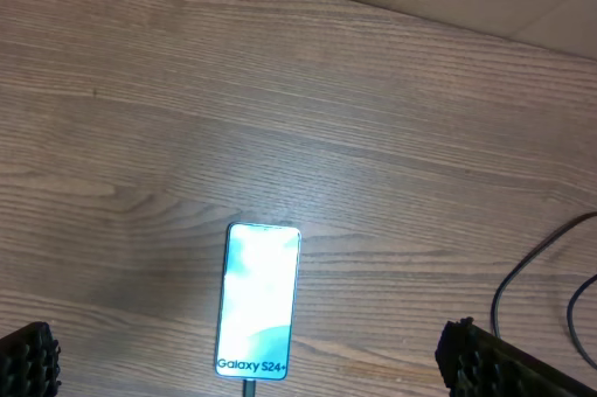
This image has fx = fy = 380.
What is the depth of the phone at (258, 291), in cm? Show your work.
True size ≈ 15.8 cm
Edges: (250, 379), (265, 225)
Apparent size = sqrt((265 - 250)^2 + (379 - 225)^2) = 155 px
Distance from the camera = focal length * true size / apparent size = 380 * 15.8 / 155 = 38.7 cm
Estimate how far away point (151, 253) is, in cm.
39.0
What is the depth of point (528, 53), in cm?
44.1
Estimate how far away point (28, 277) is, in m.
0.377
